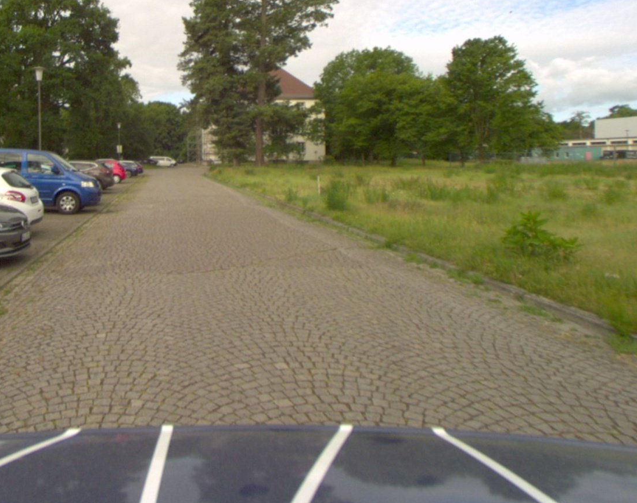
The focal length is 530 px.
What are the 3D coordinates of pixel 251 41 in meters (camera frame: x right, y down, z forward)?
(-6.45, -20.44, 50.14)

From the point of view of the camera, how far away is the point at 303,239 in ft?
37.7

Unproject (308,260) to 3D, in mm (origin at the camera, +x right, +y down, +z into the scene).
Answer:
(-243, 155, 9249)

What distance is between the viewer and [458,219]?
1350 cm

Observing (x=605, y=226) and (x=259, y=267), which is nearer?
(x=259, y=267)

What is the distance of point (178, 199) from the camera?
66.1 ft

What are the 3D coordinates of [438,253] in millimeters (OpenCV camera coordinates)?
(1735, -12, 9340)

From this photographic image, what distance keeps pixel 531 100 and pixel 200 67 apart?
96.2 ft

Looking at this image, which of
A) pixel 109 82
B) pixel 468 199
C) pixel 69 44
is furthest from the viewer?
pixel 109 82

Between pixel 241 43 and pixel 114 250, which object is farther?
pixel 241 43

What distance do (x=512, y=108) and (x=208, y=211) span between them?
36.4 metres

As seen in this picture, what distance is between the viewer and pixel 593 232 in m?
13.1

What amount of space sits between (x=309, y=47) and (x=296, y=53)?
17.0 feet

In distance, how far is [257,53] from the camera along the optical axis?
50.0 meters

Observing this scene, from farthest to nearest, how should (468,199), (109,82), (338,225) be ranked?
1. (109,82)
2. (468,199)
3. (338,225)

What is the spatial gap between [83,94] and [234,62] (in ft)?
60.5

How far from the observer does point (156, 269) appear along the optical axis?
26.0 ft

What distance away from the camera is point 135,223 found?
43.0 ft

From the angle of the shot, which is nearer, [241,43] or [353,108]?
[241,43]

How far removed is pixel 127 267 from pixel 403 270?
429cm

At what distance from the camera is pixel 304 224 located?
14613 millimetres

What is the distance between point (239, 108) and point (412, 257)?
4937cm

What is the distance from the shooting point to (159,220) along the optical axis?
13.6 meters
